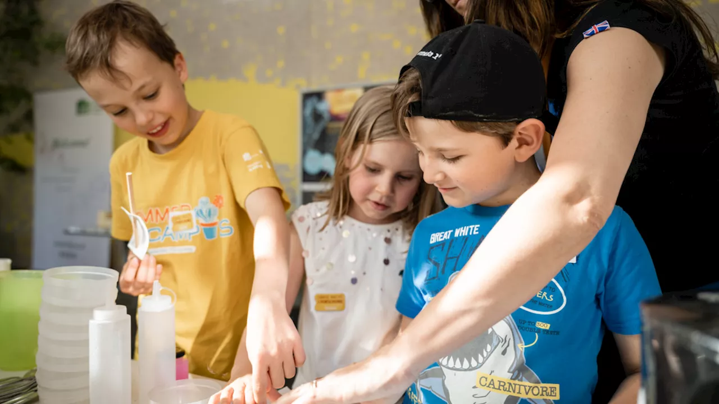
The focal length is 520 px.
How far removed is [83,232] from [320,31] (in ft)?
8.03

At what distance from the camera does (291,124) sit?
11.6 feet

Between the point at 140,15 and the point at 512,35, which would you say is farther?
the point at 140,15

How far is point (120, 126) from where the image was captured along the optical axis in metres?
1.26

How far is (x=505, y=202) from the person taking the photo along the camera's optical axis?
0.93 meters

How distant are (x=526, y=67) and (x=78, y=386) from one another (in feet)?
2.98

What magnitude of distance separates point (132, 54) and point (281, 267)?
23.8 inches

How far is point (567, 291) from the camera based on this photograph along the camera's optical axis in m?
0.83

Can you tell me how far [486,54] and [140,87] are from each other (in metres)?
0.79

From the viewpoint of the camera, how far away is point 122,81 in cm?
115

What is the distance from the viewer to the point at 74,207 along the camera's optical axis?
432 cm

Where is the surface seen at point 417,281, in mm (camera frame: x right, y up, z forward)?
(111, -155, 1007)

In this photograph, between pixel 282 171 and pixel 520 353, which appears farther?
pixel 282 171

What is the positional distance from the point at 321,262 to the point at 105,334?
60 centimetres

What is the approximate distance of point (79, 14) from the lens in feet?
14.1

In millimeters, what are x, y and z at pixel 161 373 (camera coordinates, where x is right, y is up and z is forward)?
(-339, -294, 890)

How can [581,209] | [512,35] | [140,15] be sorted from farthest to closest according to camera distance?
[140,15] → [512,35] → [581,209]

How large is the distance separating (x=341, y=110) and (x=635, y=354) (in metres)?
2.70

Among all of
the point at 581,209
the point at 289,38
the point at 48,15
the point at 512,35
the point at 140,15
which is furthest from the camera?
the point at 48,15

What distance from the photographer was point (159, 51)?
1.22 metres

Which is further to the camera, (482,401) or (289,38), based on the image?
(289,38)

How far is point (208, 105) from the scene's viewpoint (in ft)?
12.6

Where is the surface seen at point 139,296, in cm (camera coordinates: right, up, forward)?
(-49, -21, 116)
